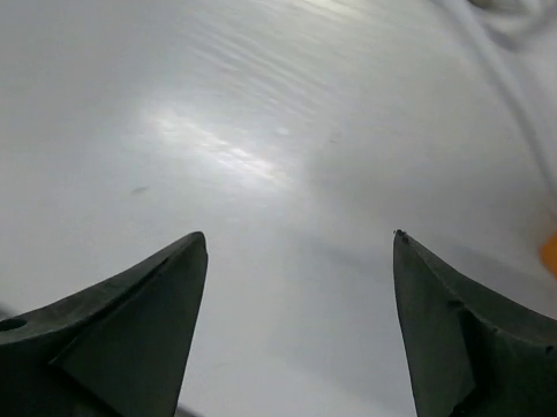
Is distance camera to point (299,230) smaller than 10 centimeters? No.
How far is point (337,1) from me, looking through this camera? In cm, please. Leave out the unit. 20.0
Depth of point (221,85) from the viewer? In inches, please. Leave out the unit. 8.8
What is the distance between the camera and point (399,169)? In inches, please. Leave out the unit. 8.3
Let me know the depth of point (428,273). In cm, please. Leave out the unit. 10.4
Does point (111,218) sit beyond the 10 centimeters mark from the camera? Yes.
